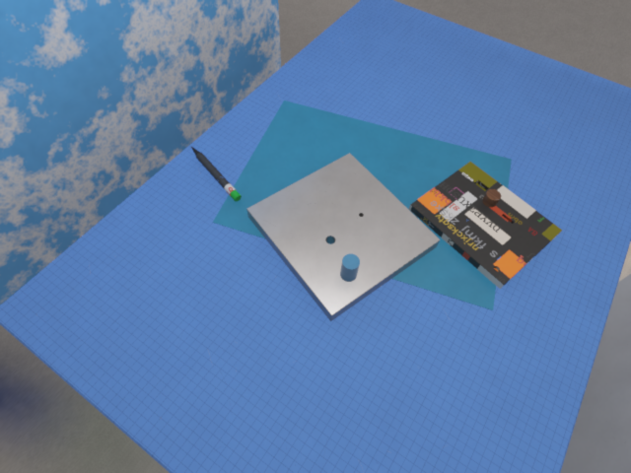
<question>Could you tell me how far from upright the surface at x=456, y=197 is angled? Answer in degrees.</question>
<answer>90</answer>
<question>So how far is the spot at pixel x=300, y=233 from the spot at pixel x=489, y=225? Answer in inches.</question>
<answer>10</answer>
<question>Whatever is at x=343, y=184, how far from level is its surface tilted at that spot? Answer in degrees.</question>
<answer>0</answer>
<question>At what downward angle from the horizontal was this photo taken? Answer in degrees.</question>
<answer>57</answer>
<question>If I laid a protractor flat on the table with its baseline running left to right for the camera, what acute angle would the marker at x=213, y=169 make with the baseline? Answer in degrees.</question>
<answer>51</answer>
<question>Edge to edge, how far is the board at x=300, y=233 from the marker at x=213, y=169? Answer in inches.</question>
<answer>1</answer>
